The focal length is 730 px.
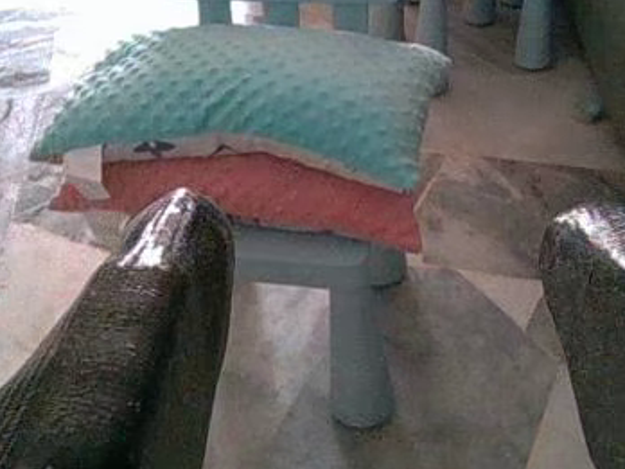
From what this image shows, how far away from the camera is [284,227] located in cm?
83.4

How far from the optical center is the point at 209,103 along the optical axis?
2.559ft

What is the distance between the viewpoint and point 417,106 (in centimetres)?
79.1

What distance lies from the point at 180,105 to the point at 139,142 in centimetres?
6.4

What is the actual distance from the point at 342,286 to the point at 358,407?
21.3 centimetres

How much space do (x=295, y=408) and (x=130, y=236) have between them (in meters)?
0.965

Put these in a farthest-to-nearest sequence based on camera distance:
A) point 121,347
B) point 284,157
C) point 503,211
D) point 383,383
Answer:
point 503,211 > point 383,383 > point 284,157 > point 121,347

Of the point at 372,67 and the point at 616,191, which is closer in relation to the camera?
the point at 372,67

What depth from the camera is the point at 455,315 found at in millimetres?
1130

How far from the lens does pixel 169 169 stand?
82.5 cm

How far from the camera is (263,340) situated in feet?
3.674

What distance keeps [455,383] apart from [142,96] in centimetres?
57.6

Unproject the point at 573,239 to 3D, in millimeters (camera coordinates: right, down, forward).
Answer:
(33, 1, 92)

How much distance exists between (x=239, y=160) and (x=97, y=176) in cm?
15.3

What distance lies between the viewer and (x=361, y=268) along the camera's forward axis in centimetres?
82.4

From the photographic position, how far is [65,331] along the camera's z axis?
7.5 cm

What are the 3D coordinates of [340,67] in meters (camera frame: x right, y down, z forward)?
(0.030, -0.183, 0.798)

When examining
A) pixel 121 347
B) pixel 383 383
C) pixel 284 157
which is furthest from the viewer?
pixel 383 383

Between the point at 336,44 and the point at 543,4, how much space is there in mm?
878

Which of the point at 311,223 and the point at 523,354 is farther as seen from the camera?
the point at 523,354

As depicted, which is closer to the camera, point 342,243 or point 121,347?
point 121,347

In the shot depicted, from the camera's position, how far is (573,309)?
0.309ft

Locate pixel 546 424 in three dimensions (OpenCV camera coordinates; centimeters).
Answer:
(30.7, 24.9, 98.3)
